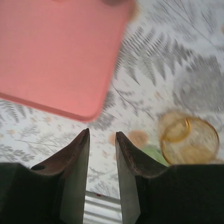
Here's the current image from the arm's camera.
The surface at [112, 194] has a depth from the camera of 40.4 cm.
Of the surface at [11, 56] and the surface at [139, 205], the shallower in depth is the surface at [139, 205].
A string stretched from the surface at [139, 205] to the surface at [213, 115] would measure 34.4 cm.
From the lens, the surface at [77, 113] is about 36.1 cm away.
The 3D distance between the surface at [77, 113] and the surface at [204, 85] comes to 24.3 cm.
